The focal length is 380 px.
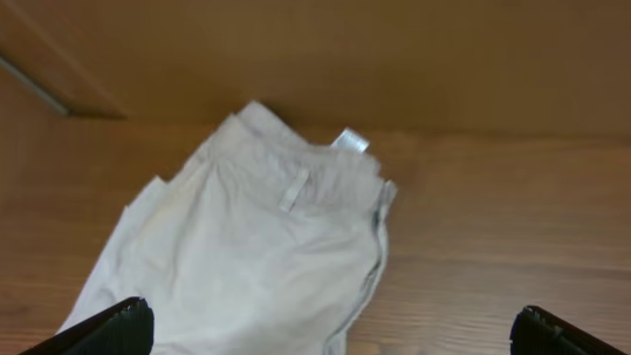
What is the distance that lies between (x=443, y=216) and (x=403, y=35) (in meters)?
0.191

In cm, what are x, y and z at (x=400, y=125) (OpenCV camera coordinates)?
(10.6, -6.3, 46.6)

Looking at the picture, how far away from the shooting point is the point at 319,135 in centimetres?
48.2

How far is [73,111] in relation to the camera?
55.6 centimetres

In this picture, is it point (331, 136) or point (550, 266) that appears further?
point (331, 136)

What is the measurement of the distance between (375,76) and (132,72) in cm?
27.2

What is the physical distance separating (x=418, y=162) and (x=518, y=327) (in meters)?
0.365

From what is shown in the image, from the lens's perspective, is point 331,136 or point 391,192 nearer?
point 391,192

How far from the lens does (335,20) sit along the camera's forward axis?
337mm

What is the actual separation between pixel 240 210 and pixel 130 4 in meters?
0.213

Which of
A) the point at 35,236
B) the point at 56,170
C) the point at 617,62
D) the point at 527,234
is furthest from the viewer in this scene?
the point at 56,170

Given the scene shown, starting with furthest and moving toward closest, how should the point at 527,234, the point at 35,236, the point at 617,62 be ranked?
1. the point at 35,236
2. the point at 527,234
3. the point at 617,62

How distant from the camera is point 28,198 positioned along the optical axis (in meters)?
0.491

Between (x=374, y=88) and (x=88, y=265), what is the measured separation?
371mm

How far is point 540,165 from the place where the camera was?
422 mm

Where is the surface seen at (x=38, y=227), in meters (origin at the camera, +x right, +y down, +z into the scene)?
(-0.331, 0.060, 0.466)

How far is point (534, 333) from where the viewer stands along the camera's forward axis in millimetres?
83

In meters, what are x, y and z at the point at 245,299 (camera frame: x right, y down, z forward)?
(-0.063, 0.111, 0.346)

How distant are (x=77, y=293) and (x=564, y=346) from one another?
0.467 m

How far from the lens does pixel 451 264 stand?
378mm

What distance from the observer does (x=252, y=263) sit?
359 mm

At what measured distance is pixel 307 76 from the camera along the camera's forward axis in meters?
0.409

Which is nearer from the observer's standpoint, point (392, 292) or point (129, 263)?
point (129, 263)
